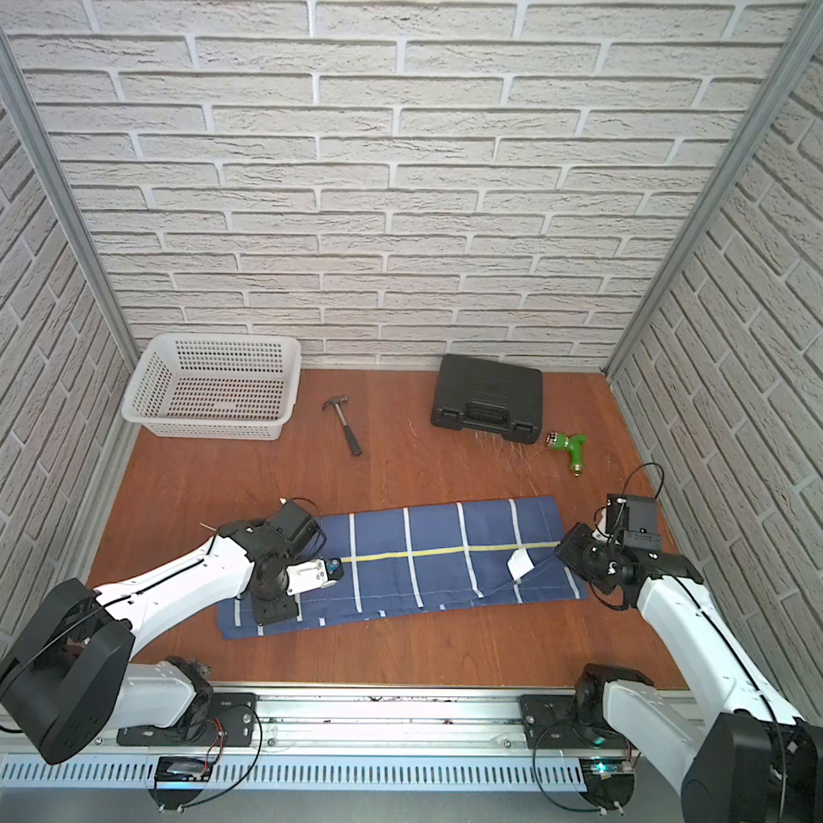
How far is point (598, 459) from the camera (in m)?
1.068
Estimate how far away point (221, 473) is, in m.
1.042
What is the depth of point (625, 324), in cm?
116.2
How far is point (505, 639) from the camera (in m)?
0.838
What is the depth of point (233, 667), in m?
0.807
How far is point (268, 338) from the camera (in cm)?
118.0
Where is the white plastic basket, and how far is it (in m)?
(188, 385), 1.190 m
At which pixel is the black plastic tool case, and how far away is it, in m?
(505, 398), 1.101 m
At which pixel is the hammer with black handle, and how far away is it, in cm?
(337, 402), 115.0 cm
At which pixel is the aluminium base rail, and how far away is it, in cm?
(412, 731), 75.2 cm
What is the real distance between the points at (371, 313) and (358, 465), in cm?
35.6
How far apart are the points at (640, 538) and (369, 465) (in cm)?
52.8
